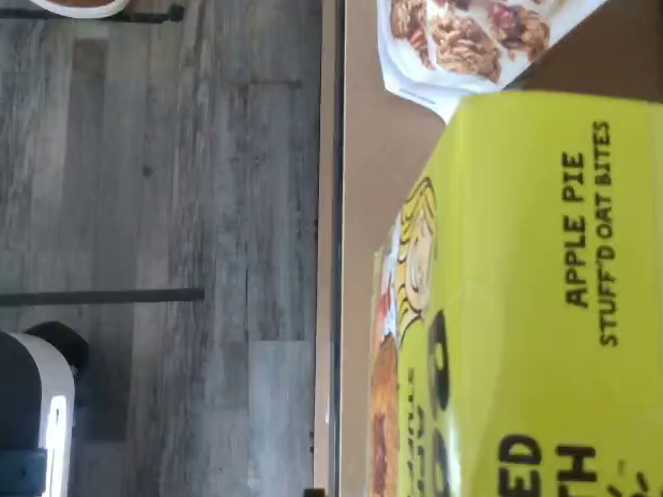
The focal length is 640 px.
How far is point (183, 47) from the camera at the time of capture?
42.12 inches

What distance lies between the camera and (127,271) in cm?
98.5

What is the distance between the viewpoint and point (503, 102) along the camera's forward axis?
0.11 meters

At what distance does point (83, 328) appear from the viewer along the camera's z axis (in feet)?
3.16

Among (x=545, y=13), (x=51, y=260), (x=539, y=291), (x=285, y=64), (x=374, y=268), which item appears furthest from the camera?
(x=285, y=64)

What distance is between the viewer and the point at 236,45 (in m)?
1.07

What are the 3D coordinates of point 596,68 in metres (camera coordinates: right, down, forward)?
(0.118, -0.080, 0.290)

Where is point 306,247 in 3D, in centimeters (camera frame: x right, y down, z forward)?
(-3.8, -0.1, 100.4)

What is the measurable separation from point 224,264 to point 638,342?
3.020 ft

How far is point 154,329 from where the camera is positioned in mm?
967

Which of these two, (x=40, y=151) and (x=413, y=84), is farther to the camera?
(x=40, y=151)

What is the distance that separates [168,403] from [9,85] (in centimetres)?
56.8

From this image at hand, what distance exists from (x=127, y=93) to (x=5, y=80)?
19.5 centimetres

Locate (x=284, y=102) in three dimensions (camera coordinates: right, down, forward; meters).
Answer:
(-0.077, -0.237, 1.056)

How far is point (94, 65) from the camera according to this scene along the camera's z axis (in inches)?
41.63

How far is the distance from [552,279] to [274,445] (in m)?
0.89

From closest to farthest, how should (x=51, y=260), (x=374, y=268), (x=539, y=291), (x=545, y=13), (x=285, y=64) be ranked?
(x=539, y=291), (x=545, y=13), (x=374, y=268), (x=51, y=260), (x=285, y=64)

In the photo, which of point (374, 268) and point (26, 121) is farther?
point (26, 121)

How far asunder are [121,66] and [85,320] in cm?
41.1

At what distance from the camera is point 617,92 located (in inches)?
11.35

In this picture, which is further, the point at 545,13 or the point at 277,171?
the point at 277,171

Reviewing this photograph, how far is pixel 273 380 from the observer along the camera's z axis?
0.96 m
